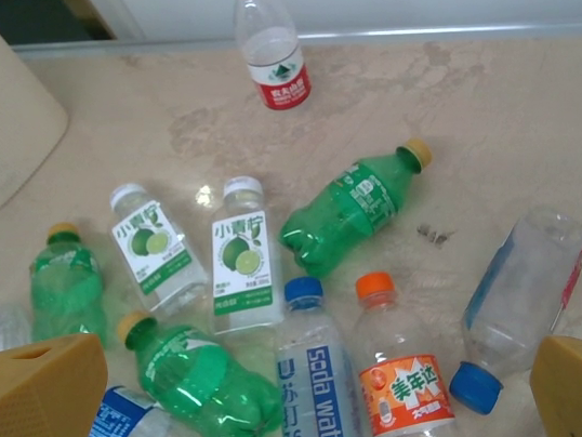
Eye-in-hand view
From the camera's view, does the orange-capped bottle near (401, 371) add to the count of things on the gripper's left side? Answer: no
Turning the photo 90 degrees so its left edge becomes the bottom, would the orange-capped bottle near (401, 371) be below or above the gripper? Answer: above
